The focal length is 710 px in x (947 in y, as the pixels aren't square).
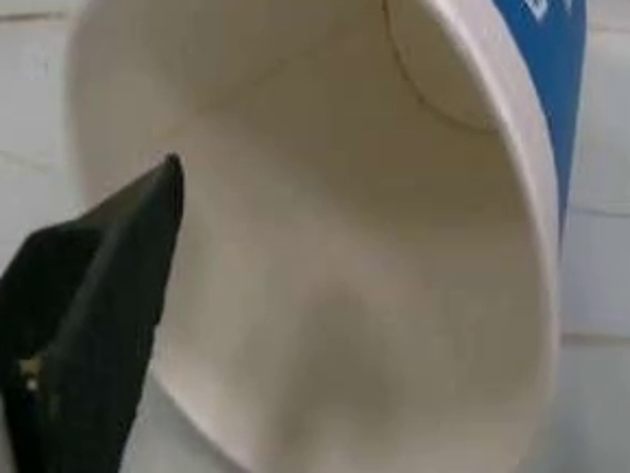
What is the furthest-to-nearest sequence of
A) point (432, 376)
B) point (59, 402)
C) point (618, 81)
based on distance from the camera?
point (618, 81) > point (432, 376) > point (59, 402)

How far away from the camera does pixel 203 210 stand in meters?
0.15

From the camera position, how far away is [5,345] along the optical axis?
8.8cm

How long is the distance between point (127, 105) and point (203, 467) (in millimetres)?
55

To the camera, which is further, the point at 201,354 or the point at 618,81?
the point at 618,81

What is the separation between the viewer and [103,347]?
95 mm

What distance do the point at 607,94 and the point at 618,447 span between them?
108 millimetres

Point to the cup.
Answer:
(343, 275)

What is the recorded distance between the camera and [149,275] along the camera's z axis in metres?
0.11

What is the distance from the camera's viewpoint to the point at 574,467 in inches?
5.55

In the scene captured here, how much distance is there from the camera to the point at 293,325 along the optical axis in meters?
0.15

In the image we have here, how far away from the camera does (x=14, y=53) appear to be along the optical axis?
0.24 m

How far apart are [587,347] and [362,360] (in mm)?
54

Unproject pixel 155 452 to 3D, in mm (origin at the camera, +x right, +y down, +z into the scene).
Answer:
(-31, 32, 145)

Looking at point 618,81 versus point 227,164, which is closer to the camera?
point 227,164

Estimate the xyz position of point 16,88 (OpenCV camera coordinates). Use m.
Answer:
(-0.093, -0.035, 0.224)

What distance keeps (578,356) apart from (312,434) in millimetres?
63

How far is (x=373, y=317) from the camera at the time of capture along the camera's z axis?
0.490ft
